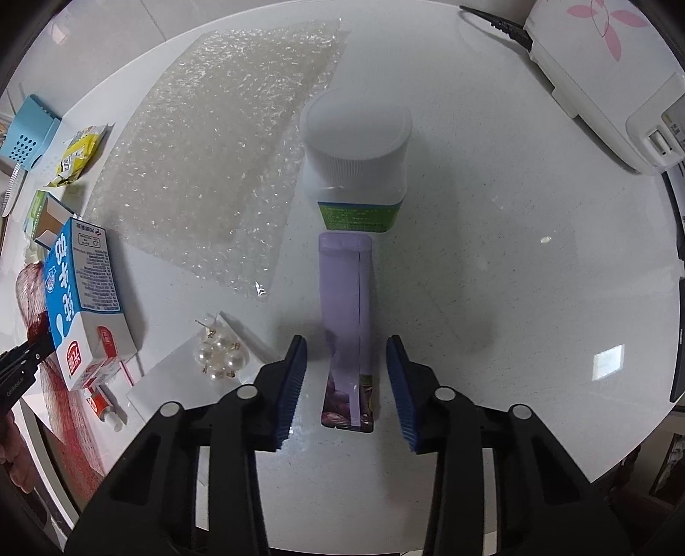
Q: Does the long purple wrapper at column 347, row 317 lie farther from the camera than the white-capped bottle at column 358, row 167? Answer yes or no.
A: yes
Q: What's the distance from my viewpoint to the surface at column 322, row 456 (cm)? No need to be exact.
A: 12 centimeters.
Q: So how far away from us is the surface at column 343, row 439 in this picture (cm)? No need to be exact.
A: The depth is 12 centimeters.
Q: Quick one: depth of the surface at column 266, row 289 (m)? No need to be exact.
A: 0.13 meters from the camera.
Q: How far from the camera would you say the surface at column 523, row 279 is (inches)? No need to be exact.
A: Roughly 5 inches from the viewpoint.
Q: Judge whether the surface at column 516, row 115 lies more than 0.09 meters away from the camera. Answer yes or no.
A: yes
